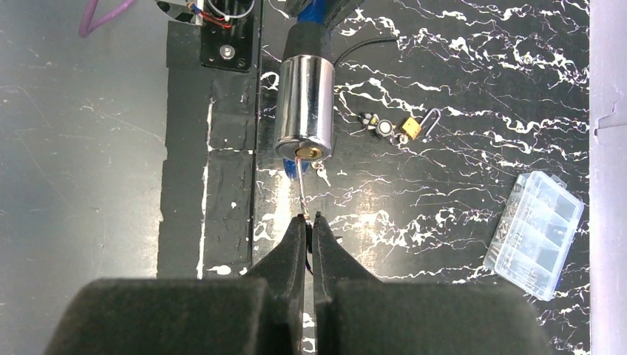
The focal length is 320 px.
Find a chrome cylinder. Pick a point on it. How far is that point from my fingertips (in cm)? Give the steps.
Where the fingertips would meet: at (309, 222), depth ~ 14.9 cm
Chrome cylinder: at (303, 125), depth ~ 12.6 cm
Ahead = object depth - fingertip depth = 12.6 - 14.9 = -2.3 cm
Right of the fingertips ~ -0.2 cm
Down from the fingertips ~ -4.1 cm
Distance = sqrt(ahead**2 + right**2 + down**2) = sqrt((-2.3)**2 + (-0.2)**2 + (-4.1)**2) = 4.7 cm
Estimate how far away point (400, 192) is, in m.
0.529
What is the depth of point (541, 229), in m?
0.576
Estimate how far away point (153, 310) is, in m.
0.032
